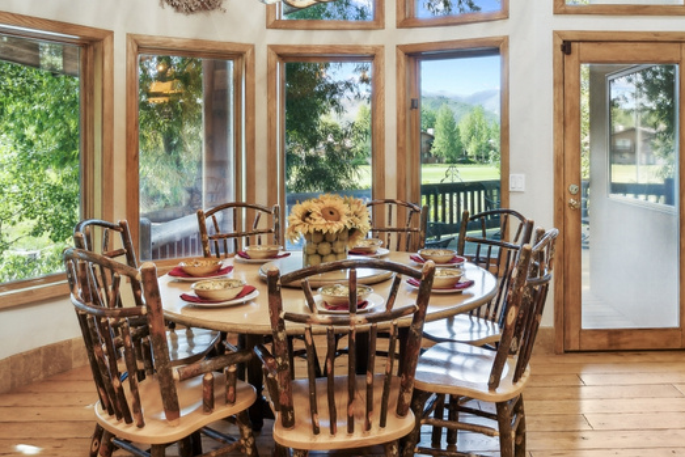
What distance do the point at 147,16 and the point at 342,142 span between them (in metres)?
1.54

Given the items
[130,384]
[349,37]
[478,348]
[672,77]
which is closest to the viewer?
[130,384]

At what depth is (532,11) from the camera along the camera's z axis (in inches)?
152

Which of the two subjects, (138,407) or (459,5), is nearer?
(138,407)

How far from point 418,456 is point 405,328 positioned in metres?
0.59

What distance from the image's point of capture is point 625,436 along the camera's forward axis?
291 centimetres

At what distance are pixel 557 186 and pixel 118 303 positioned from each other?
2.63 metres

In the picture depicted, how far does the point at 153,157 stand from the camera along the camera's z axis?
447 cm

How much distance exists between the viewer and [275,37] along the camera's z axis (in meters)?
4.63

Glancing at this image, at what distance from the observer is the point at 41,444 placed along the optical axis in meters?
3.11

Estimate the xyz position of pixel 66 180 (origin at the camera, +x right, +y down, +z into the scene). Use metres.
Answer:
(-1.66, -0.31, 4.18)

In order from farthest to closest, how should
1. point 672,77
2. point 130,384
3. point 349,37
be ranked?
point 349,37 > point 672,77 > point 130,384

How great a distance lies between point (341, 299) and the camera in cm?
226

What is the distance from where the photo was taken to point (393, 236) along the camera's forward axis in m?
4.66

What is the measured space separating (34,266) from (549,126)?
3167 millimetres

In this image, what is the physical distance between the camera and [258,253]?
3.17 metres

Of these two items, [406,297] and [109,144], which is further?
[109,144]

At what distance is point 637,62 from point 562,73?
49cm

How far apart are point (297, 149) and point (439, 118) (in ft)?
3.48

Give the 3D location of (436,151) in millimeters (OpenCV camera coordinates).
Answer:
(664, -545, 4509)

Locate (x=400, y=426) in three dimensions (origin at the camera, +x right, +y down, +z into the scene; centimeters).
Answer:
(19, 61, 213)

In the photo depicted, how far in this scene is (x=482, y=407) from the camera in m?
3.29
